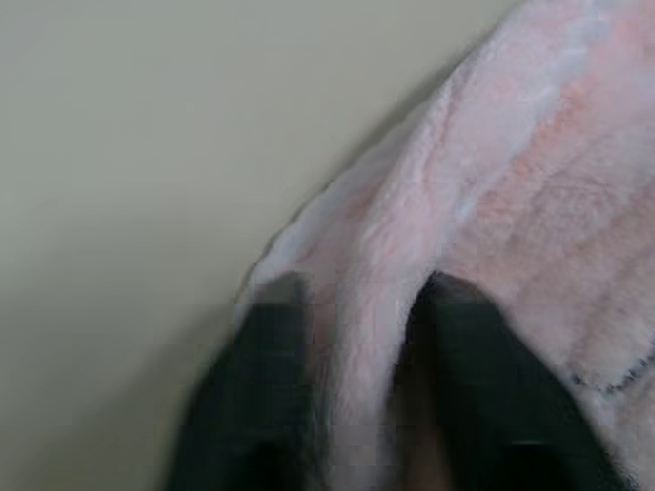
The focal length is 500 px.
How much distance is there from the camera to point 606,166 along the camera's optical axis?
97mm

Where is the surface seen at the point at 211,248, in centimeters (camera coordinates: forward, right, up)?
(11.8, -2.7, -0.1)

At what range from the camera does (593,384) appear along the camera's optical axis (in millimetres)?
82

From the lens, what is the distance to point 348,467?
0.237 feet

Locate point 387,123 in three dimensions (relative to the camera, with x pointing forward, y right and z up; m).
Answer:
(0.121, 0.014, 0.029)

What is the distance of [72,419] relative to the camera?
102 millimetres

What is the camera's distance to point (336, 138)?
0.413ft

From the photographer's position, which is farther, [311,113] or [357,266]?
[311,113]

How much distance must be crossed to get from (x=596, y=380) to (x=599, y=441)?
2.2cm

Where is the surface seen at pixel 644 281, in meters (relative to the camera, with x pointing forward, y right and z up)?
(0.089, 0.056, -0.006)

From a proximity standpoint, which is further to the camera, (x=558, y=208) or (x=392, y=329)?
(x=558, y=208)

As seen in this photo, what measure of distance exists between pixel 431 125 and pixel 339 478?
0.060 m

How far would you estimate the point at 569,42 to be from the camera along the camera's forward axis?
0.321ft

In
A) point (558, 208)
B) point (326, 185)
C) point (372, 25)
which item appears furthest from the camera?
point (372, 25)

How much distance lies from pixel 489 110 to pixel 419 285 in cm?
3.7

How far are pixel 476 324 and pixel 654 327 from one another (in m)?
0.038

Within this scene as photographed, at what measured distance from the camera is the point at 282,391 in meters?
0.064

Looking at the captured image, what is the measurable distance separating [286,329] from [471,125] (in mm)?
51

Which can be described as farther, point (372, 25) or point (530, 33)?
point (372, 25)

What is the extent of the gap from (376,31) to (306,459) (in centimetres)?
11.9

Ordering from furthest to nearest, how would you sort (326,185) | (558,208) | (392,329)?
1. (326,185)
2. (558,208)
3. (392,329)

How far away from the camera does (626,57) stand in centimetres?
10.3

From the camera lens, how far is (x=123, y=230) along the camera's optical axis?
0.403 ft
